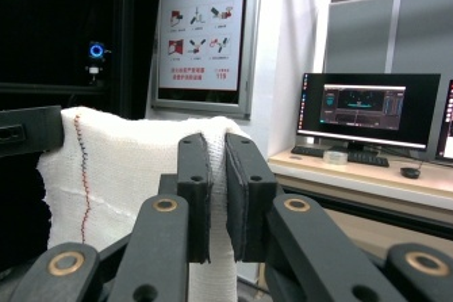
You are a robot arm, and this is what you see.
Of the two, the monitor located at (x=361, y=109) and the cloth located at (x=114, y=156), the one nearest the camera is the cloth.
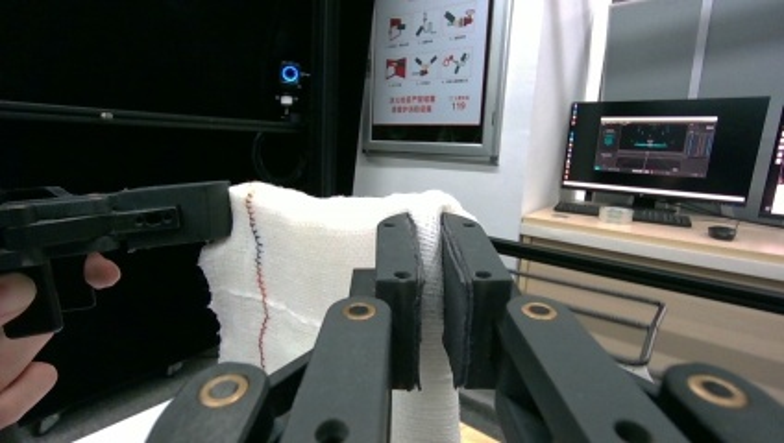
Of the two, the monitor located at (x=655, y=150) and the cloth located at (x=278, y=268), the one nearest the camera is the cloth.
